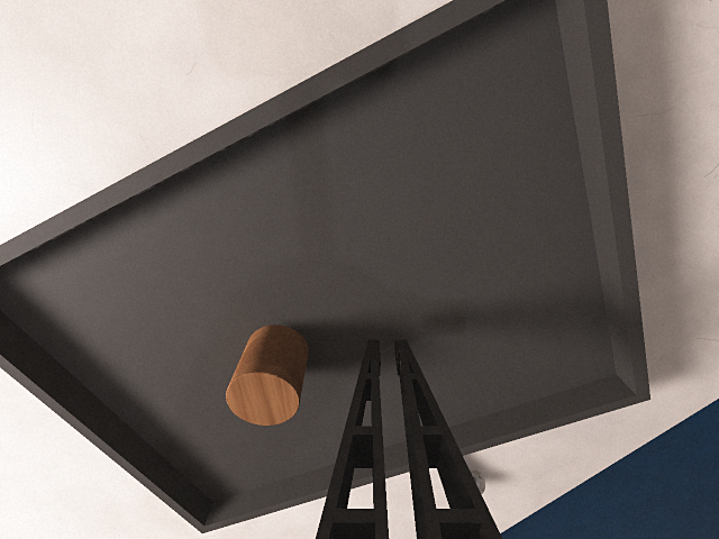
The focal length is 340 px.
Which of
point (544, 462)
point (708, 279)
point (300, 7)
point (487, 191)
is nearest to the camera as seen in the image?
point (300, 7)

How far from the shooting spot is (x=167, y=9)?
0.123 meters

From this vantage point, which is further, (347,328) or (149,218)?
(347,328)

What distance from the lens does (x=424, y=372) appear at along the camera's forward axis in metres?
0.196

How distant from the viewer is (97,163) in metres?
0.146

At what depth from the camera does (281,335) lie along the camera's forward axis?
173 millimetres

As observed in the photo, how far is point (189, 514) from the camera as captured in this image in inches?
8.95

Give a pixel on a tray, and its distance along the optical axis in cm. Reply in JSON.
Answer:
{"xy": [344, 250], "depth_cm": 16.2}

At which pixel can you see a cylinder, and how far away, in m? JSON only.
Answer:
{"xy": [269, 376], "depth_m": 0.149}

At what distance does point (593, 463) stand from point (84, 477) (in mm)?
355

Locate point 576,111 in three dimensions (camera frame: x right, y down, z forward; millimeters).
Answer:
(86, -62, 135)

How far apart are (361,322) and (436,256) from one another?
0.172 feet

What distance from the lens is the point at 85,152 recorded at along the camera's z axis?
5.66 inches

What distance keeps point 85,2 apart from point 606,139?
19.4 centimetres

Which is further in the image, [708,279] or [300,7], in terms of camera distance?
[708,279]

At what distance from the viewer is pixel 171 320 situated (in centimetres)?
17.8

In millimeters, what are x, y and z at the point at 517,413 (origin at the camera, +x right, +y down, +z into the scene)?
(94, 86, 205)

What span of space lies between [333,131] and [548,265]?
0.120 m

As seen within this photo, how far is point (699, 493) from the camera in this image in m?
1.281
